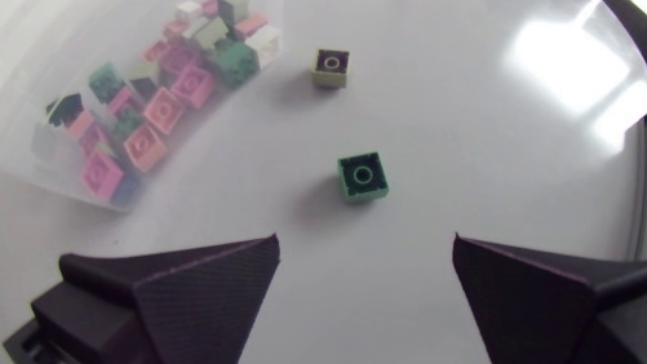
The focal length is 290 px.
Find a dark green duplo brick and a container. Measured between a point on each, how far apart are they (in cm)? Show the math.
Dark green duplo brick: at (364, 183), depth: about 21.3 cm
Container: at (142, 35), depth: about 12.0 cm
Gap across the image: about 15.5 cm
Depth gap = 21.3 - 12.0 = 9.3 cm
Straight-line distance = sqrt(gap across the image^2 + depth gap^2) = sqrt(15.5^2 + 9.3^2) = 18.1 cm
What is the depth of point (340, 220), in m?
0.221
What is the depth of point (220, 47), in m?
0.198
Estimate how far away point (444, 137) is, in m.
0.257
